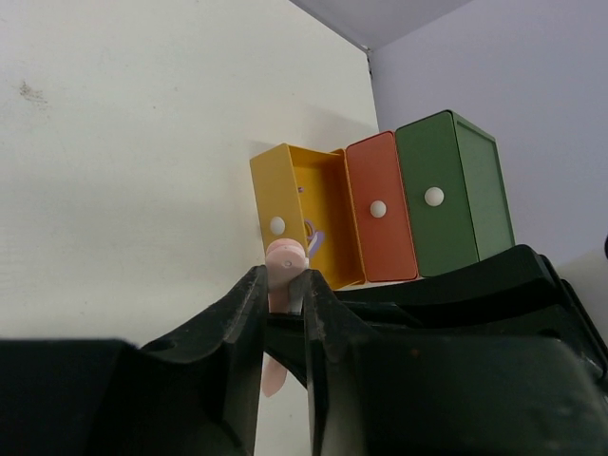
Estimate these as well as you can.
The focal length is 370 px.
What's the distance to the spot at column 378, row 269 from the camera position in metres? Use a full sentence. The distance between the lens and the spot at column 378, row 269 is 0.474 m.
Can you tell how far the spot at column 86, row 226 is from the camera in metres? Use a full sentence. The estimated depth of the spot at column 86, row 226 from the camera is 0.304 m.
Next, the distance between the spot at column 86, row 226 and the spot at column 189, row 104. Give it in metres. Use a full sentence. The Euclidean distance from the spot at column 86, row 226 to the spot at column 189, row 104 measures 0.179 m.
What's the camera's distance to the spot at column 189, row 104 in metres? Use a full sentence. Looking through the camera, the spot at column 189, row 104 is about 0.406 m away.
Quick one: depth of the spot at column 460, row 192 in metres? Use a full sentence. The depth of the spot at column 460, row 192 is 0.407 m.
Depth-wise, the spot at column 296, row 407 or the spot at column 374, row 96: which comes first? Use a full sentence. Of the spot at column 296, row 407 and the spot at column 374, row 96, nearest the camera position is the spot at column 296, row 407.
Estimate the real-world distance between the spot at column 378, row 269 and the spot at column 460, row 192. Give it in metres. Use a full sentence. Measured point to point, the spot at column 378, row 269 and the spot at column 460, row 192 are 0.136 m apart.
How much distance separates the camera from the spot at column 270, row 365 in metres? Use a full sentence. Relative to the camera, the spot at column 270, row 365 sits at a depth of 0.164 m.
